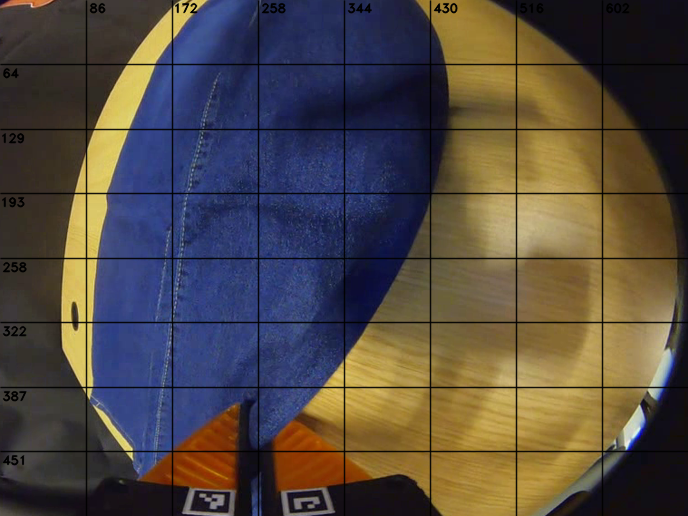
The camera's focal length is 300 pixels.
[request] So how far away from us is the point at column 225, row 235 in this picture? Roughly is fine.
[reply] around 17 cm
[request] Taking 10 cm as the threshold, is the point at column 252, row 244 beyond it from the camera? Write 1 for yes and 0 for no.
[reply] 1
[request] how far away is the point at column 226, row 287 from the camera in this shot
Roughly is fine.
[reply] around 16 cm
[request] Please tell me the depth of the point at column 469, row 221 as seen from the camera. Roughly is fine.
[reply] around 12 cm
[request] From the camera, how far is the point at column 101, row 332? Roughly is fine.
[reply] around 26 cm
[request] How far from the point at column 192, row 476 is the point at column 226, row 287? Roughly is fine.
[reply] around 12 cm
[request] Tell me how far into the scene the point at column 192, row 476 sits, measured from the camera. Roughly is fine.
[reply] around 6 cm
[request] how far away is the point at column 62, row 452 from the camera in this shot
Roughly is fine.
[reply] around 28 cm
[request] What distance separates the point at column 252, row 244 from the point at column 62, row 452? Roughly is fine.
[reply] around 80 cm
